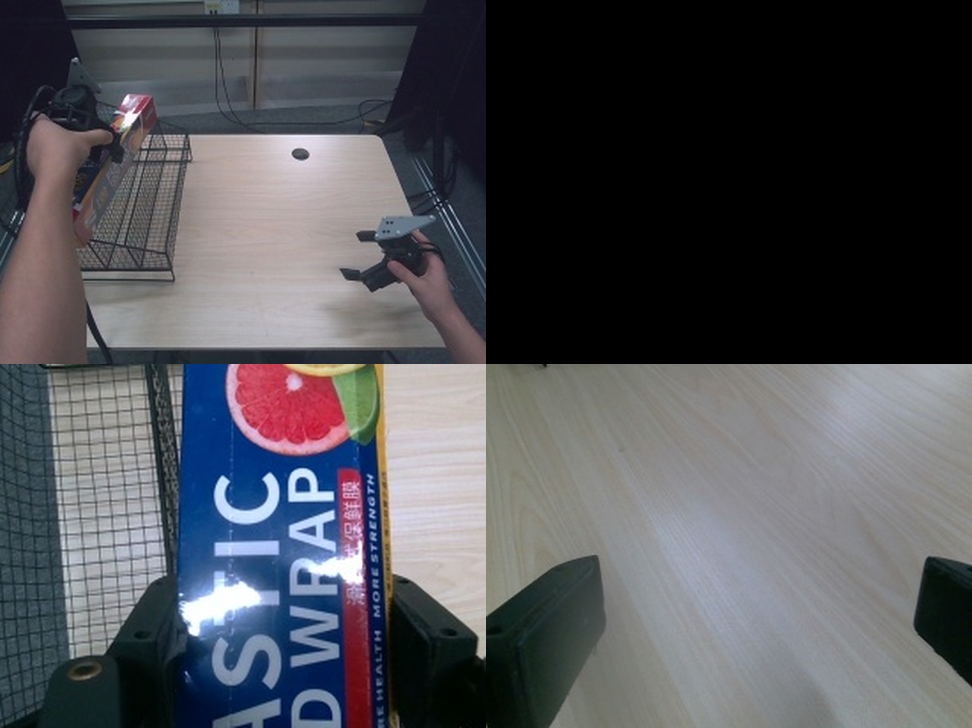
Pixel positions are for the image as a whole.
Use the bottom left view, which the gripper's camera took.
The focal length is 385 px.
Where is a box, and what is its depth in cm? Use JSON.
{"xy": [283, 584], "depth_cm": 8.3}
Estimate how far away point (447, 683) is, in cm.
7.2
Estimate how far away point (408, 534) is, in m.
0.373
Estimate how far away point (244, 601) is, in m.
0.084
